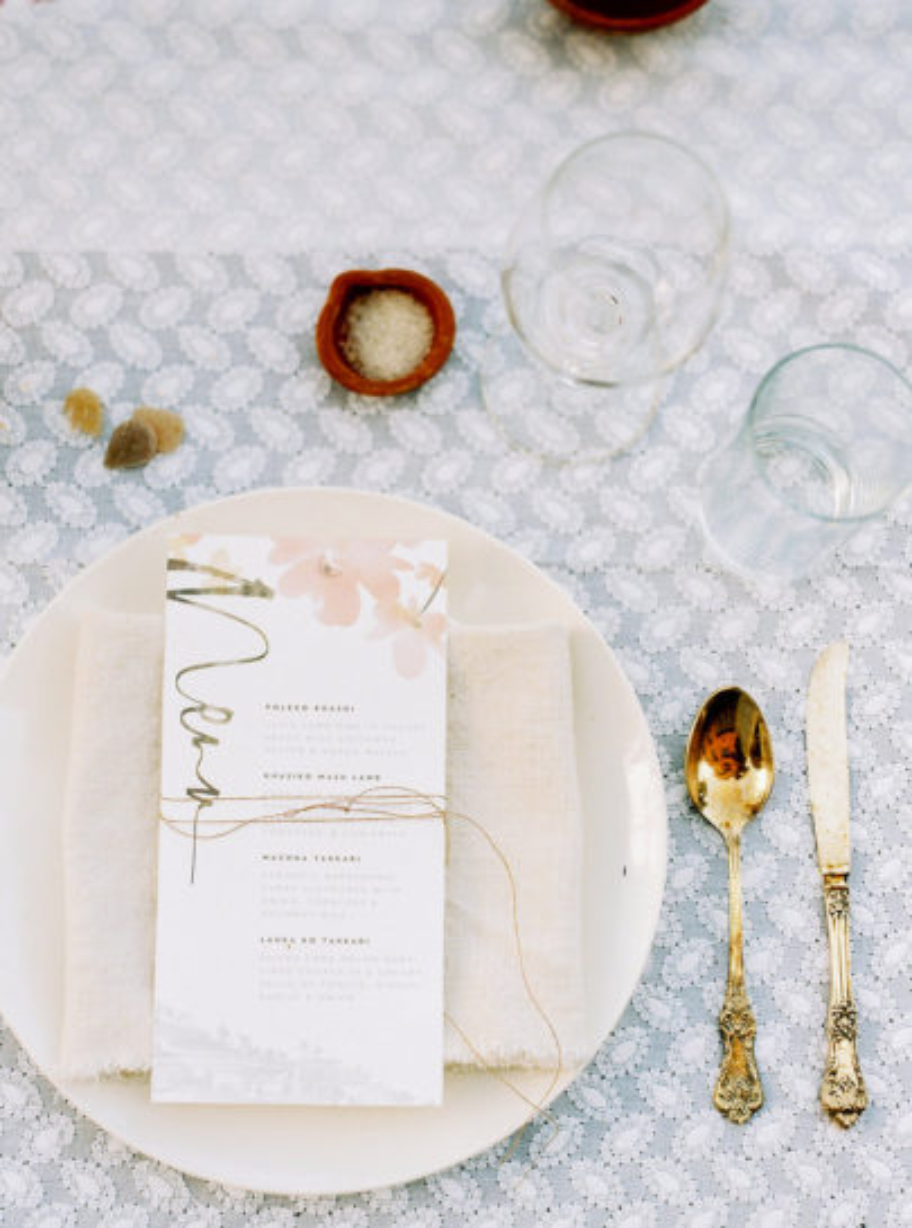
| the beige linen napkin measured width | 204 mm. |
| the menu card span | 223 mm. |
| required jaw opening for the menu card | 110 mm. |
